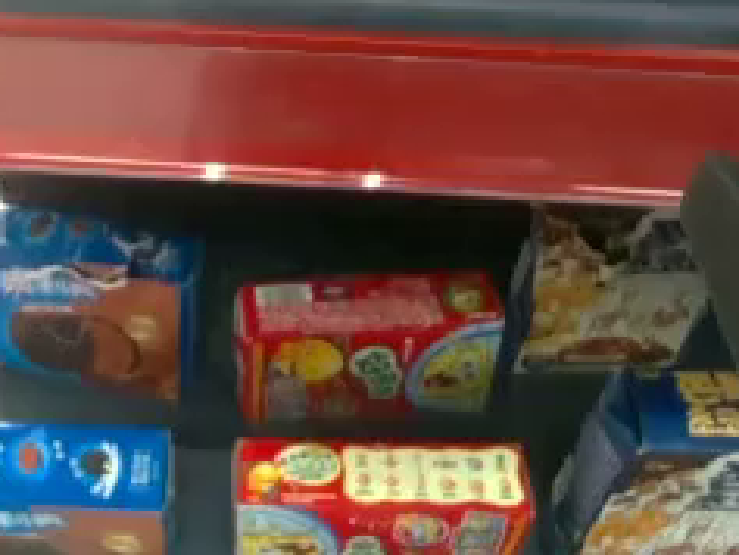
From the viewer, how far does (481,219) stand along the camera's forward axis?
66.8 centimetres

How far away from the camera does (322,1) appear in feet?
0.832

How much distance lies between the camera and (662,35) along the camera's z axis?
26.5 cm

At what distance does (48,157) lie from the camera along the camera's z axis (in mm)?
262

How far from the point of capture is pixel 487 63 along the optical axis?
0.257m

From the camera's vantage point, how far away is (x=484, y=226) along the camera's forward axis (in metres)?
0.665
